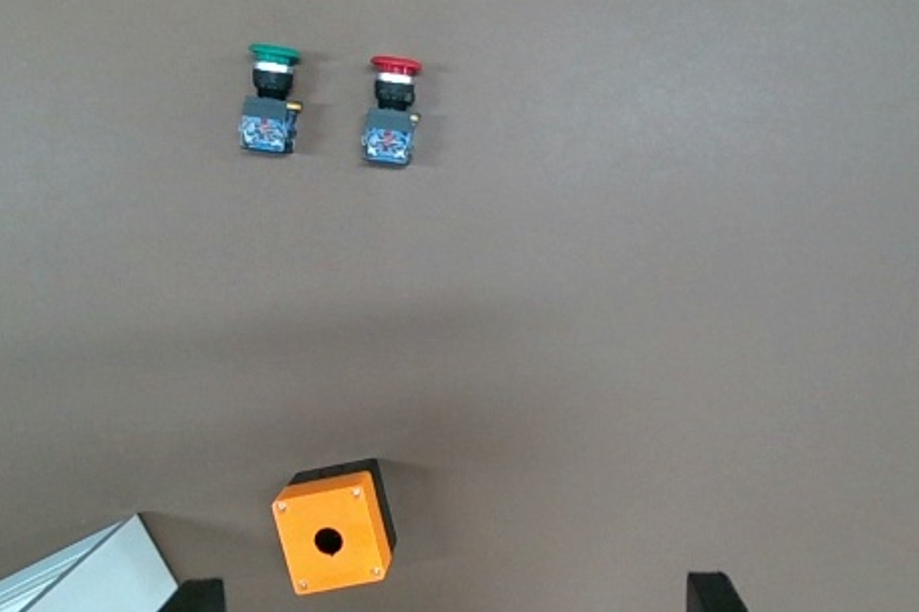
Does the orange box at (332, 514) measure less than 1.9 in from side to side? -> Nope.
